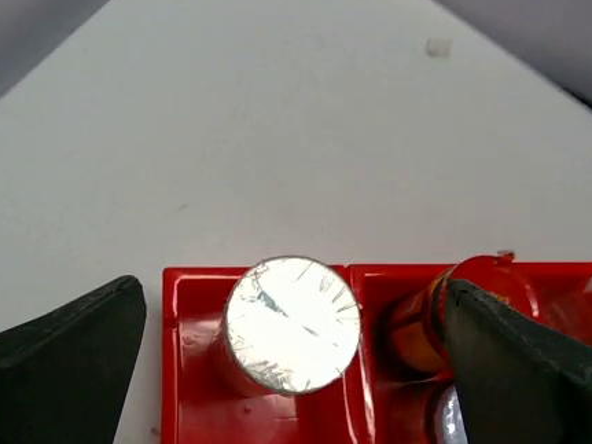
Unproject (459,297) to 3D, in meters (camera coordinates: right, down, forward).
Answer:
(0.041, 0.019, 0.132)

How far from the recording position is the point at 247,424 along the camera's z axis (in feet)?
1.269

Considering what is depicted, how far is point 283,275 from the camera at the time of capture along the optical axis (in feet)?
0.880

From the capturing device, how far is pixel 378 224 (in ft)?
1.524

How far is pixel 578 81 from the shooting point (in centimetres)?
57.9

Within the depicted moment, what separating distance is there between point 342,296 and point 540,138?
365 mm

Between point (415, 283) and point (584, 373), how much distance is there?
30.2 centimetres

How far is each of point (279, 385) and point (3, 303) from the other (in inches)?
9.42

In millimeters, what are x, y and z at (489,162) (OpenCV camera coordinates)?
(186, -57, 511)

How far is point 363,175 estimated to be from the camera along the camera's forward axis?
1.568 ft

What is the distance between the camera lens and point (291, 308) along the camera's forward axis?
10.39 inches

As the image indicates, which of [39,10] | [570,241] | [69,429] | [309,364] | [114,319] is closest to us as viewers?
[69,429]

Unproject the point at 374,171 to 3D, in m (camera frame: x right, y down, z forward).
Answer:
(0.070, -0.045, 0.481)

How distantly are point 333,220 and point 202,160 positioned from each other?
12.0cm

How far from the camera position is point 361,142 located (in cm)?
48.9

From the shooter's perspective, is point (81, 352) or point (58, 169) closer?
point (81, 352)

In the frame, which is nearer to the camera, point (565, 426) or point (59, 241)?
point (565, 426)

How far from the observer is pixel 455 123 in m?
0.518

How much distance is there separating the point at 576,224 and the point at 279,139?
29.6 centimetres

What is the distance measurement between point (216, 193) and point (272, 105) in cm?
9.9

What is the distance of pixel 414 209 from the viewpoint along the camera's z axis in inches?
18.78

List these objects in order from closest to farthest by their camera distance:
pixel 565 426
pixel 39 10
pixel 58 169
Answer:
pixel 565 426
pixel 58 169
pixel 39 10

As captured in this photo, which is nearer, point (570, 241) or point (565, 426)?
point (565, 426)
